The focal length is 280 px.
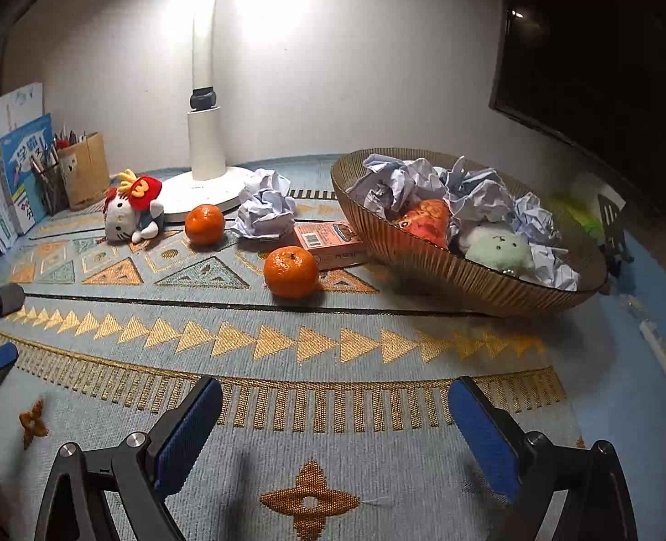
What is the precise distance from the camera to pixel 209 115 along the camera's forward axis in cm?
30.1

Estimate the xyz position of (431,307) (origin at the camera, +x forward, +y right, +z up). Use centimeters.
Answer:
(20.8, 7.7, -2.8)

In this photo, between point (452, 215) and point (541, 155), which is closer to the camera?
point (452, 215)

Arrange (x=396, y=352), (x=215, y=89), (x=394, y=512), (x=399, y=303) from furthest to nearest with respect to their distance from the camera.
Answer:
(x=215, y=89)
(x=399, y=303)
(x=396, y=352)
(x=394, y=512)

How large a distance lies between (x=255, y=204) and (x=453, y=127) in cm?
34.1

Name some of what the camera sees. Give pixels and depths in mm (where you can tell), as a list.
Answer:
- orange snack bag (426,216): 201 mm
- green plush (499,250): 170 mm
- remote (663,355)
- ribbed brown basket (444,262): 141 mm
- white desk lamp (205,159): 335 mm
- phone stand (613,223)

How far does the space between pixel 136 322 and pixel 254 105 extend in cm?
34.6

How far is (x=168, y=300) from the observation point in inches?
7.58

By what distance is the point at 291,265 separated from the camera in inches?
7.40

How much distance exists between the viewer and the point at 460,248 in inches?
8.74

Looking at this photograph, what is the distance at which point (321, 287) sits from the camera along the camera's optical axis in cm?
21.7

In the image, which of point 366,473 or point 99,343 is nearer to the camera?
point 366,473

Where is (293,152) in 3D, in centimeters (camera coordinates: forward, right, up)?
(41.1, -6.1, 18.7)

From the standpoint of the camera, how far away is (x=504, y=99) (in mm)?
252

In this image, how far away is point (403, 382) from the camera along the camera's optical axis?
154mm

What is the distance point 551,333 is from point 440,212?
0.491 ft

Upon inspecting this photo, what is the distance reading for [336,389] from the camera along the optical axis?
0.15 metres

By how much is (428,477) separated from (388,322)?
10.9 centimetres
